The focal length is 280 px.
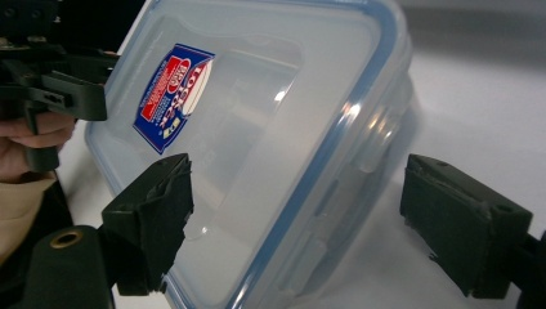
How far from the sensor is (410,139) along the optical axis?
133 millimetres

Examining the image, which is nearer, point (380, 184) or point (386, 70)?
point (386, 70)

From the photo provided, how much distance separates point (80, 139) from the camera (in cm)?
39.2

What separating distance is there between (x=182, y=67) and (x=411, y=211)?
0.389 ft

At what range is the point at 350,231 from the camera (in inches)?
5.42

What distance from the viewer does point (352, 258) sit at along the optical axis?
0.133 m

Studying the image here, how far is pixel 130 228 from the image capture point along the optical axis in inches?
2.44

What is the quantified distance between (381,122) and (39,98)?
20.4cm

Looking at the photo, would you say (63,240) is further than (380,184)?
No

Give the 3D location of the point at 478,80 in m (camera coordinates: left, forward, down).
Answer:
(-0.091, 0.123, -0.033)

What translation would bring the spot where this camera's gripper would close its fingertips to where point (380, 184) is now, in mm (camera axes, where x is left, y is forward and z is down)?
(-43, 23, 8)

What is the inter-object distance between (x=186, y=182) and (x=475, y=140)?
0.117 metres

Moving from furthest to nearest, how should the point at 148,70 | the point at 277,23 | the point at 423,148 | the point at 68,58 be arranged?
the point at 68,58
the point at 148,70
the point at 423,148
the point at 277,23

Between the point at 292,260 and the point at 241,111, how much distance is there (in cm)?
5.5

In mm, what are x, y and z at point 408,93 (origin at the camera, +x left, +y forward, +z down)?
(-68, 139, -30)

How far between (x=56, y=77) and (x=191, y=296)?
0.163 meters

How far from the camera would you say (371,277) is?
4.96 inches

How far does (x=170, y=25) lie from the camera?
164mm

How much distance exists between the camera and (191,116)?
0.399 feet

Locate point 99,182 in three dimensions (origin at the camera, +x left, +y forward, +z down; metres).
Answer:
(0.198, 0.319, 0.032)

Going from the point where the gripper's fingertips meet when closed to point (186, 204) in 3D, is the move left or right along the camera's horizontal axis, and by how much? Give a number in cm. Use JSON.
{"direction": "left", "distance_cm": 3.5}

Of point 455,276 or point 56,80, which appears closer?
point 455,276

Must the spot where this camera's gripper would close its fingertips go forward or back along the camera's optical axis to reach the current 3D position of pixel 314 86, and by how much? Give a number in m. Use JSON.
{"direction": "back", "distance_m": 0.023}

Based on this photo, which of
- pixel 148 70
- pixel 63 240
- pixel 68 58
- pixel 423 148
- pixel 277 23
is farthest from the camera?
pixel 68 58

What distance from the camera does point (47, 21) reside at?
22.4 centimetres

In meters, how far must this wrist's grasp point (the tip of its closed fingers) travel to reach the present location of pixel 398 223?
0.056

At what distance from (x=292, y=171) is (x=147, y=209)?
4.2 centimetres
